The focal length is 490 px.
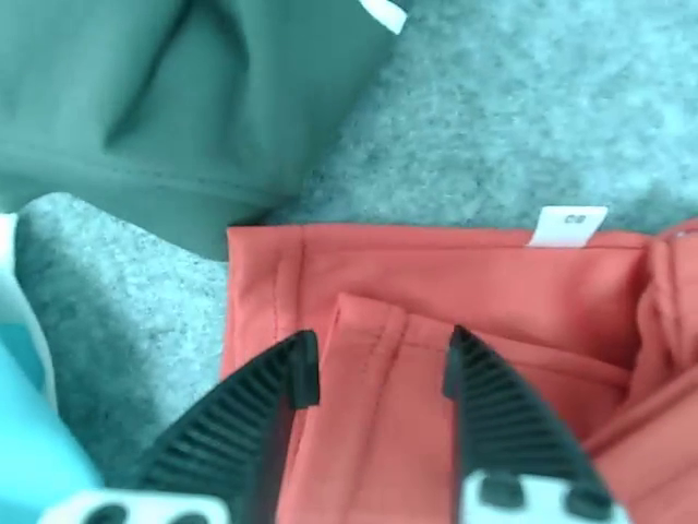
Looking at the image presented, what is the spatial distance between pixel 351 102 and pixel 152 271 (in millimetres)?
72

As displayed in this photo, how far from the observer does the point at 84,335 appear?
14.3 centimetres

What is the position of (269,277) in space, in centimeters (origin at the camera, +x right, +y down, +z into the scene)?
(-2.0, 0.4, 12.7)

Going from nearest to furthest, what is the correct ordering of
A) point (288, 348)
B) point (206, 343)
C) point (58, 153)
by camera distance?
point (58, 153) < point (288, 348) < point (206, 343)

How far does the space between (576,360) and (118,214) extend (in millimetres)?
116

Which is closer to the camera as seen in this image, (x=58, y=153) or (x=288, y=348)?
(x=58, y=153)

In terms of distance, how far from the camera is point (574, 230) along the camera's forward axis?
126mm

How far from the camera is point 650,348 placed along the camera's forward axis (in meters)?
0.12

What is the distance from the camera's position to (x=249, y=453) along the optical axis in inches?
3.47

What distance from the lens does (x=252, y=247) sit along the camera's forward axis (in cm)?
12.3

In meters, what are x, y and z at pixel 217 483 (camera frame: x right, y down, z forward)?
(-0.021, 0.036, 0.082)

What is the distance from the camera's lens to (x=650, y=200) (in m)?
0.13

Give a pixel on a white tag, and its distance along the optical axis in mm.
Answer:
(567, 227), 125 mm

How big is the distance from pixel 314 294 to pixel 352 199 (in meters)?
0.03

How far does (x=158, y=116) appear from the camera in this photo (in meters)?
0.10

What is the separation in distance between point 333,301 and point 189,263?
0.04 metres

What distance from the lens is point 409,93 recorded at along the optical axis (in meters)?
0.13

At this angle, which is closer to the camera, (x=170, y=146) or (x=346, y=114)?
(x=170, y=146)
